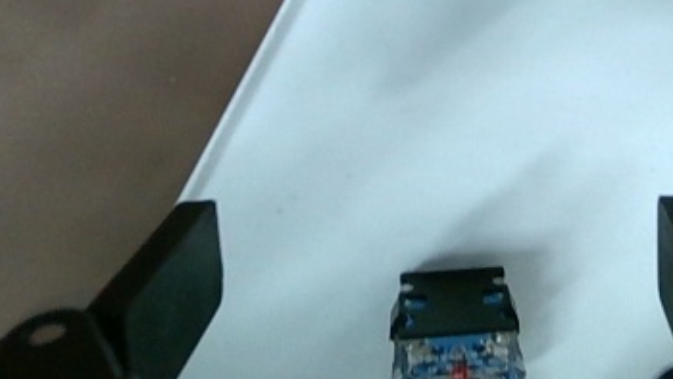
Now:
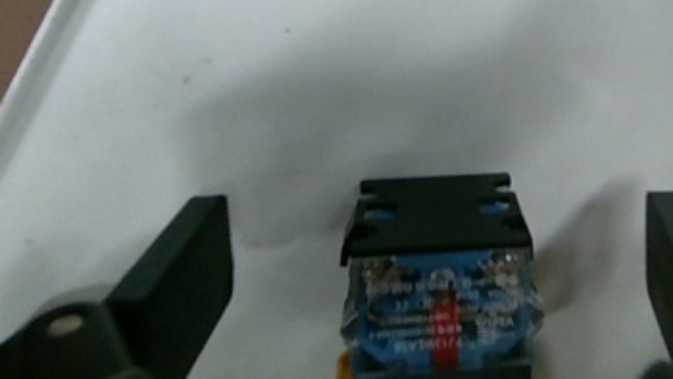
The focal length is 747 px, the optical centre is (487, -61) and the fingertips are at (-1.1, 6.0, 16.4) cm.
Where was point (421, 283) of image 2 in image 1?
[444, 355]
